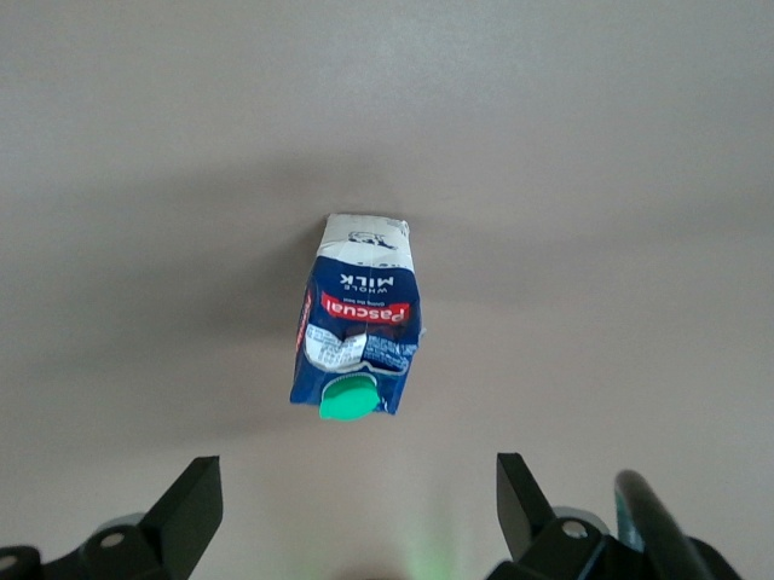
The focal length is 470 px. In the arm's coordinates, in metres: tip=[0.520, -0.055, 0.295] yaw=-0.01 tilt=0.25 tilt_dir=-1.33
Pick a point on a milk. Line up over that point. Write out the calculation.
Milk: at (356, 329)
Where the gripper would land: (356, 337)
Offset right in the image: about 0.000 m
Offset up in the image: about 0.001 m
Image right, in the arm's axes = (cos(yaw), sin(yaw)) = (cos(-0.01), sin(-0.01)) = (1.000, -0.010)
Image up, in the arm's axes = (-sin(yaw), cos(yaw)) = (0.010, 1.000)
Move = offset right * image right + offset up * image up = 0.000 * (1.000, -0.010) + 0.001 * (0.010, 1.000) = (0.000, 0.001) m
New position = tip + move = (0.520, -0.055) + (0.000, 0.001) = (0.520, -0.054) m
Length of the move = sqrt(0.000^2 + 0.001^2) = 0.001 m
Lined up already (within 0.02 m)? 0.001 < 0.02, so yes
